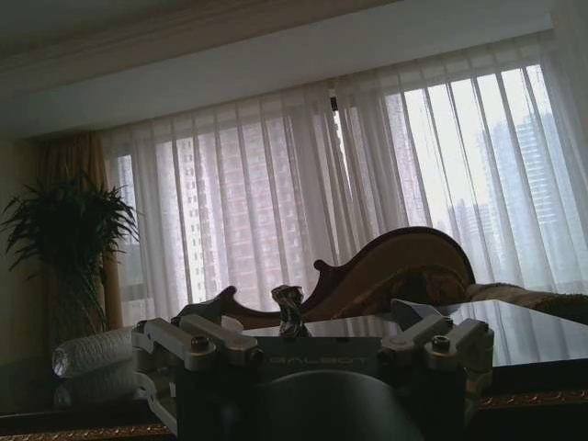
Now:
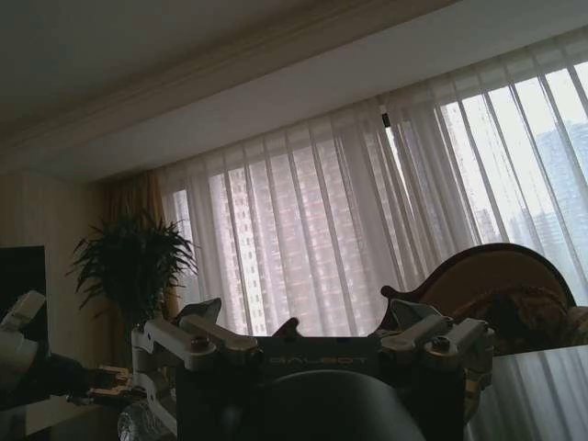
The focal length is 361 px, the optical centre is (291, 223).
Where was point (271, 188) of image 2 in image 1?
[219, 161]
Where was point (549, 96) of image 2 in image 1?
[479, 98]
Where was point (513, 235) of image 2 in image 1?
[435, 221]
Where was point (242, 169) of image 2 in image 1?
[190, 139]
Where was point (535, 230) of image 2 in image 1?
[454, 217]
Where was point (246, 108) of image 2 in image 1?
[197, 78]
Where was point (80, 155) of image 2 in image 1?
[13, 108]
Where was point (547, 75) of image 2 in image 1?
[478, 78]
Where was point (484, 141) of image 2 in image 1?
[420, 133]
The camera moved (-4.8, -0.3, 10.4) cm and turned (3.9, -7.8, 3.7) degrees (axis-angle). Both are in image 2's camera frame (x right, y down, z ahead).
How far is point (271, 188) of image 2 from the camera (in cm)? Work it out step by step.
In image 1: (219, 161)
Lens distortion: small
Corrected for the turn = (219, 161) rotated by (-3.9, 7.8, -3.7) degrees = (267, 190)
Parallax in x = 267 - 271 = -4 px, too small to triangulate
Depth ~ 283.3 cm
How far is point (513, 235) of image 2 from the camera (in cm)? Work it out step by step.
In image 1: (435, 221)
Lens distortion: small
Corrected for the turn = (435, 221) rotated by (-3.9, 7.8, -3.7) degrees = (496, 235)
Parallax in x = 496 - 513 = -17 px
Pixels from centre = 496 - 291 = 205 px
Depth = (focal length * move right - pixels from centre * move ahead) / parallax = (361 * (-4.8) - 205 * 10.4) / (-17) = (-1732.8 - 2132) / (-17) = -3864.8 / (-17) = 227.3 cm
